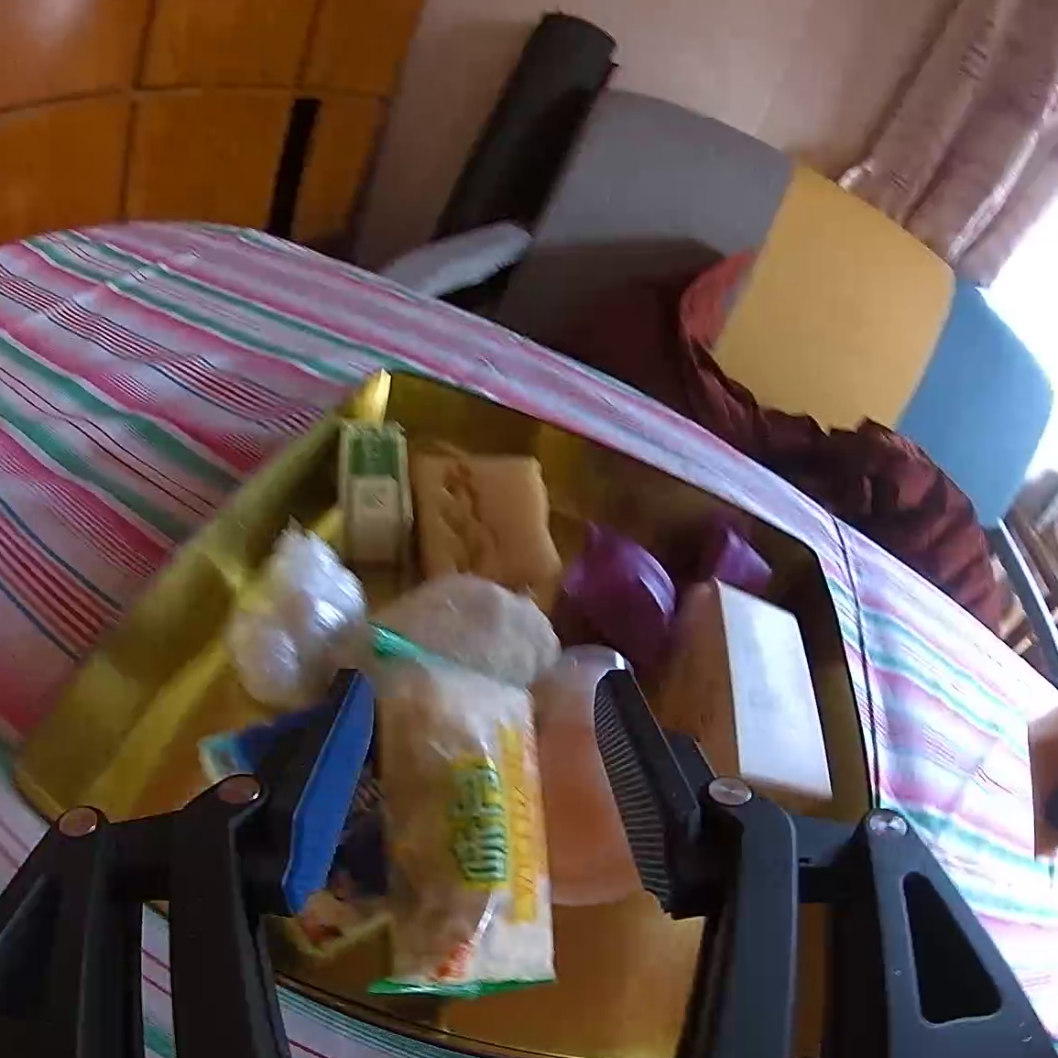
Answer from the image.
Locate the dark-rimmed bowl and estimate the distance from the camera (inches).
Not visible.
Locate a white box with one point.
x=770, y=699
Where in the image can you see a green-and-white carton?
x=376, y=488
Where in the image do you see the gold tray-like box, and how far from the camera (in inches)?
x=129, y=699, 6.3 inches
How far back from the lens is the yellow-and-green snack packet (inches)?
5.1
